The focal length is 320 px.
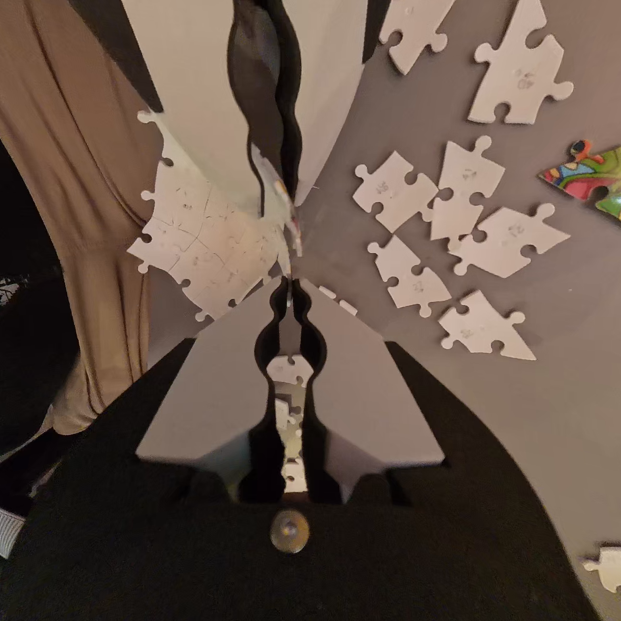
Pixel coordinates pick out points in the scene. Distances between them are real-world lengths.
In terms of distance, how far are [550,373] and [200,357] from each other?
163mm

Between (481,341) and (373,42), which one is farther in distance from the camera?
(481,341)

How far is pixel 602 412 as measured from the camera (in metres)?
0.159

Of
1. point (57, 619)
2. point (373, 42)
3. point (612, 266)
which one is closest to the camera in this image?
point (57, 619)

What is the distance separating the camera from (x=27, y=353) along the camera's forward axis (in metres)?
0.250

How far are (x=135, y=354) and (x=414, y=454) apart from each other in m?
0.312

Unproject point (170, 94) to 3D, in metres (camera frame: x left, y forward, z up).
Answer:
(0.040, 0.087, 0.060)

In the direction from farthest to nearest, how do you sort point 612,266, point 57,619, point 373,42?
point 612,266
point 373,42
point 57,619

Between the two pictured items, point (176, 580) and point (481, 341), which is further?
point (481, 341)

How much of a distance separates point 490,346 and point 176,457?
0.500ft

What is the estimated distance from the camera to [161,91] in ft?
0.280

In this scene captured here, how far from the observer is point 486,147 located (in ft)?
0.444

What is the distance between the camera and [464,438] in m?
0.071

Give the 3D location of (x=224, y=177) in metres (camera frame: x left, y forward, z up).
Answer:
(0.031, 0.112, 0.047)

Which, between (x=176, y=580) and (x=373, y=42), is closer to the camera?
(x=176, y=580)

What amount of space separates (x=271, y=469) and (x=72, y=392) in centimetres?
25.1

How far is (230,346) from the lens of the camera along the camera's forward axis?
0.091 m

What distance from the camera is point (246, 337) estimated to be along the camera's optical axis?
0.311ft

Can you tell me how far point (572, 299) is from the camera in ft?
0.485

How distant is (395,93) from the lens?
141 millimetres

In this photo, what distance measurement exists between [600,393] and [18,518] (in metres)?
0.445

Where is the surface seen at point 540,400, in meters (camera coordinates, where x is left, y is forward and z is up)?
(-0.112, 0.166, -0.045)

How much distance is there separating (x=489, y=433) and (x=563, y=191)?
0.378 feet
